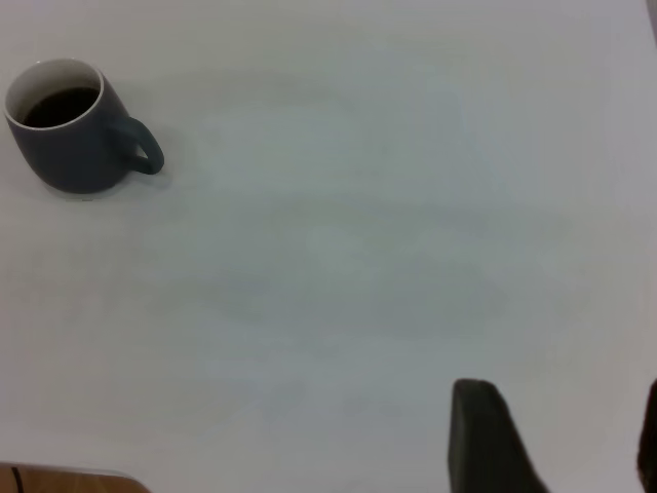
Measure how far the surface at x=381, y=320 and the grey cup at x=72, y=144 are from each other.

11.5 in.

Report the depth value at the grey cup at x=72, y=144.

20.3 in.

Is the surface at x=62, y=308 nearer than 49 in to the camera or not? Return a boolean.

True

